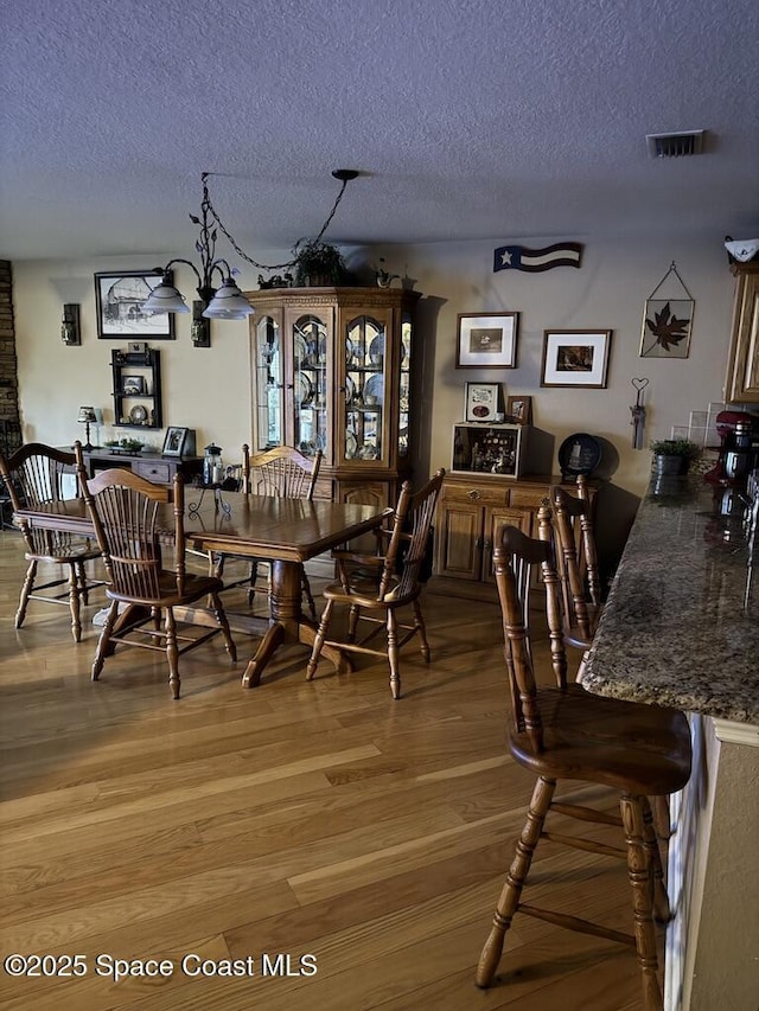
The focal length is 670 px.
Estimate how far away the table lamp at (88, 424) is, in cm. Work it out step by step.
Opposite edges: (91, 406), (85, 448)
Actual size ≈ 36.5 cm
Apparent size = sqrt((91 - 85)^2 + (448 - 406)^2) = 42 px
Depth = focal length * actual size / apparent size = 670 * 36.5 / 42 = 582.3 cm
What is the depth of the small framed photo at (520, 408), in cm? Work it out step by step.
Opposite edges: (519, 395), (519, 425)
Actual size ≈ 20.0 cm
Apparent size = 425 - 395 = 30 px
Depth = focal length * actual size / apparent size = 670 * 20.0 / 30 = 446.7 cm
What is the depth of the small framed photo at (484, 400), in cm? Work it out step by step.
Opposite edges: (484, 382), (484, 422)
Actual size ≈ 26.8 cm
Apparent size = 422 - 382 = 40 px
Depth = focal length * actual size / apparent size = 670 * 26.8 / 40 = 448.9 cm
